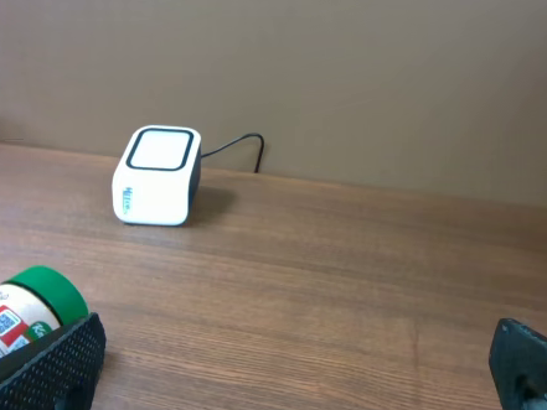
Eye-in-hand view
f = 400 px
[request] how far r the fingers from the green lid at 41,279
Reply in plain English.
[reply] I'd put it at 26.7 centimeters.
